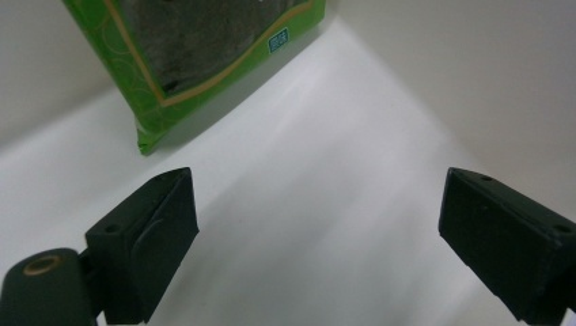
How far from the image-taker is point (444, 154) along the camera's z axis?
0.150 m

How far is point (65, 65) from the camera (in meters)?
0.117

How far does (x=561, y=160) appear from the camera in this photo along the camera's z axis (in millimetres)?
116

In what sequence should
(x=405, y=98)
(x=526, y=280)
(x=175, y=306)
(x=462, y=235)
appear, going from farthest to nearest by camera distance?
(x=405, y=98) > (x=175, y=306) > (x=462, y=235) > (x=526, y=280)

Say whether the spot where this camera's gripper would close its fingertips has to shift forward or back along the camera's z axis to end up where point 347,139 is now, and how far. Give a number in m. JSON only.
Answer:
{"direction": "forward", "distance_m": 0.034}

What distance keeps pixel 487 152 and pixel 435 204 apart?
35mm

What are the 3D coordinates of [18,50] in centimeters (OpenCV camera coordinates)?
(-9.3, -3.9, 10.2)

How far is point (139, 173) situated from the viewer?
0.127 metres

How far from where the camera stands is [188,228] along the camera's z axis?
8.6 centimetres

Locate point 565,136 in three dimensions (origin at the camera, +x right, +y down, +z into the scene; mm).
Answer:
(106, -10, 111)

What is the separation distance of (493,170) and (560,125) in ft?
0.119

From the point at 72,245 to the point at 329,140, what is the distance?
117mm

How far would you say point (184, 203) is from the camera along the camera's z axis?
0.084 metres

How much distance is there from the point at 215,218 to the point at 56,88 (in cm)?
8.5

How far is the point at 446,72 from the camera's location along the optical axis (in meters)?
0.134

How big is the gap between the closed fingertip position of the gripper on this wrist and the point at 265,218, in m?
0.031

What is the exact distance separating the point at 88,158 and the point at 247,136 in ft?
0.226

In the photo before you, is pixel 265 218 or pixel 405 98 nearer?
pixel 265 218

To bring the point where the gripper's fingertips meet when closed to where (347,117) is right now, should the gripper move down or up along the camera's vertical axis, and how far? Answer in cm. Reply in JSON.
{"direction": "up", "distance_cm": 3.0}

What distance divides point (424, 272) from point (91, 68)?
6.71 inches

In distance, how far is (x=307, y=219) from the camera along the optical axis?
131 millimetres

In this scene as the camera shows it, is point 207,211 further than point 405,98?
No

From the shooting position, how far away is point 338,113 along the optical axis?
15.0cm

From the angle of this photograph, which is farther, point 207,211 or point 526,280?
point 207,211

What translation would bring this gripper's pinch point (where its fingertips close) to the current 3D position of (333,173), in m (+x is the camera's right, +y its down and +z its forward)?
(0.011, -0.002, 0.027)

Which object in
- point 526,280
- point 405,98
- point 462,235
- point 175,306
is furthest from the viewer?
point 405,98

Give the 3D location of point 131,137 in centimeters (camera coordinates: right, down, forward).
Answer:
(-7.0, -1.1, 13.1)
